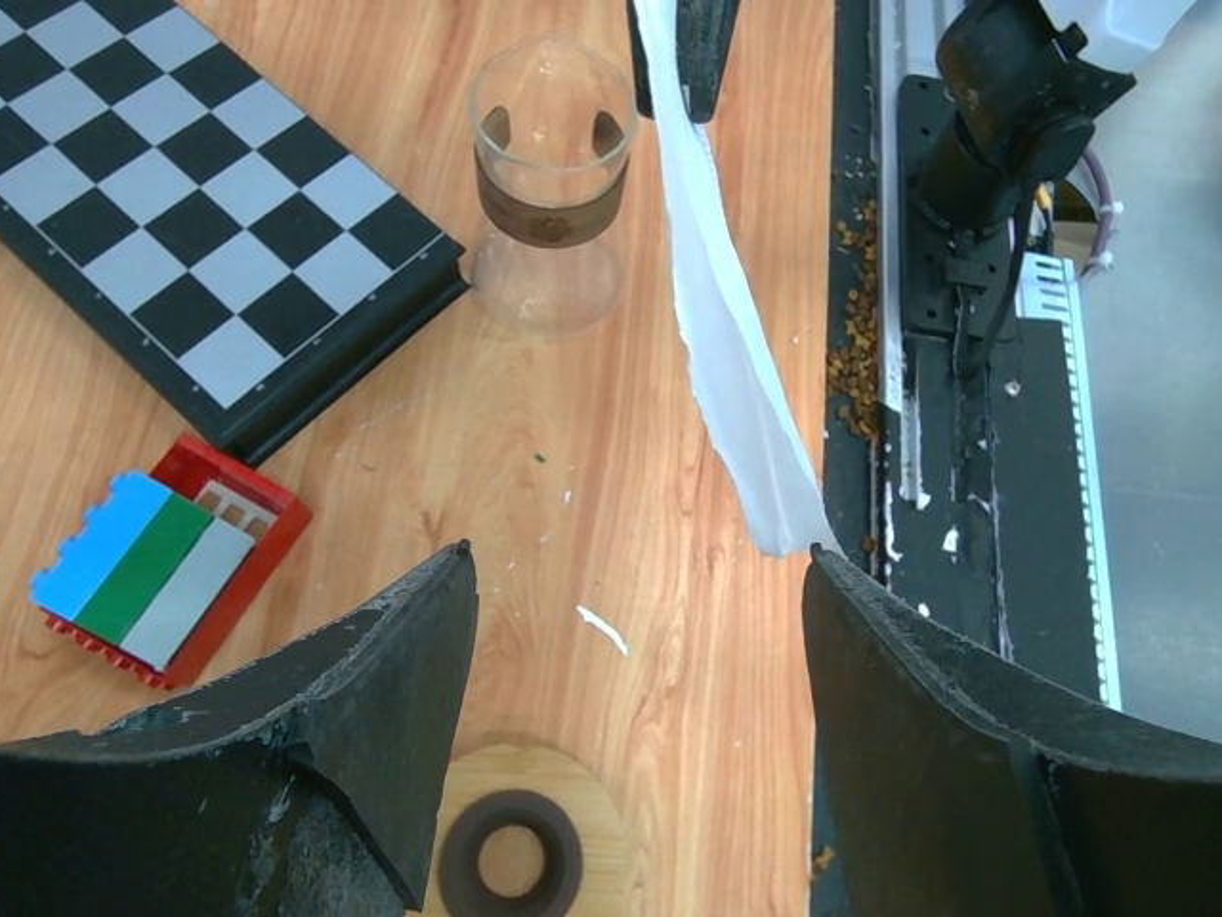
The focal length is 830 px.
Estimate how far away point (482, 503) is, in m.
0.428
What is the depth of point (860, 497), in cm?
46.3
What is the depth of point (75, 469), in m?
0.408
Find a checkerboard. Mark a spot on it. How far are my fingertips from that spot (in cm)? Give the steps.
Where the fingertips would meet: at (639, 563), depth ≈ 14.9 cm
Checkerboard: at (212, 230), depth ≈ 42.0 cm
Forward = object depth - fingertip depth = 42.0 - 14.9 = 27.1 cm
Right of the fingertips ≈ -22.1 cm
Down from the fingertips ≈ -13.8 cm
Total distance = √(forward² + right² + down²) = √(27.1² + (-22.1)² + (-13.8)²) = 37.6 cm
